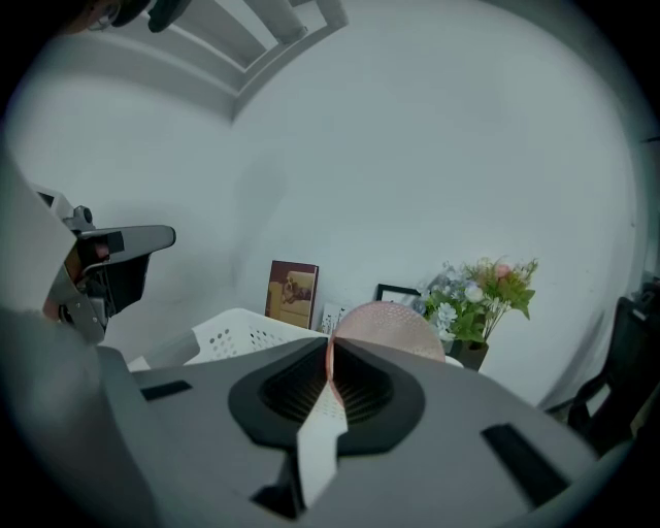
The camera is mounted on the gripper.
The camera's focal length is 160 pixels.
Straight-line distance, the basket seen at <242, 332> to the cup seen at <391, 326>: 24.0cm.
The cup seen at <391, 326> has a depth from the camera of 12.5cm.
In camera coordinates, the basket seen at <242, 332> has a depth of 23.4cm.
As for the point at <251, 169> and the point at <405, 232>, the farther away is the point at <251, 169>.
